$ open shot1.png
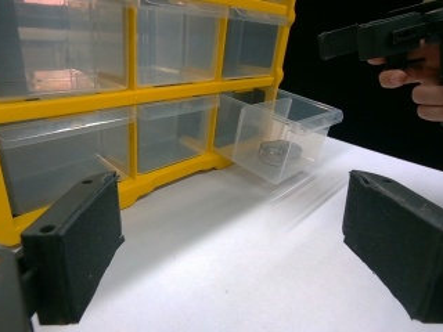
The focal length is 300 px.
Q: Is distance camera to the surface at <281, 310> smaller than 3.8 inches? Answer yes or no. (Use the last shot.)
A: No.
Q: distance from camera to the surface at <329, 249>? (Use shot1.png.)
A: Approx. 11.8 inches.
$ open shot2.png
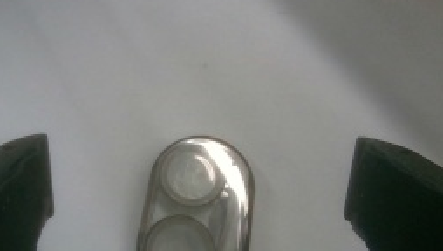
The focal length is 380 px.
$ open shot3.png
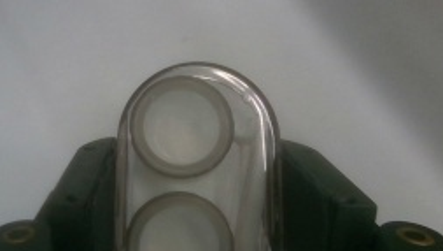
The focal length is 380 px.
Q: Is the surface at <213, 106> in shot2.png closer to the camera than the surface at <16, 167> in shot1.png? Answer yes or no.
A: Yes.
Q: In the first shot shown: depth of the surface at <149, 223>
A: Approx. 11.6 inches.
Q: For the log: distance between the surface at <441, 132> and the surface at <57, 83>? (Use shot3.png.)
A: Approx. 6.3 inches.
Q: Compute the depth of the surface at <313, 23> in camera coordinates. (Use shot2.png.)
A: Approx. 8.3 inches.
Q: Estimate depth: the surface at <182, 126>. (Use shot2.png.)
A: Approx. 6.9 inches.
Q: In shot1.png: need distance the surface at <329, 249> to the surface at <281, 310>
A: Approx. 3.8 inches.
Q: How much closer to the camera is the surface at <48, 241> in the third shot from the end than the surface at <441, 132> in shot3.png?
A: 4.4 inches.
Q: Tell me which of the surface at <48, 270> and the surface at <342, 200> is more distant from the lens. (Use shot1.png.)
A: The surface at <342, 200>.
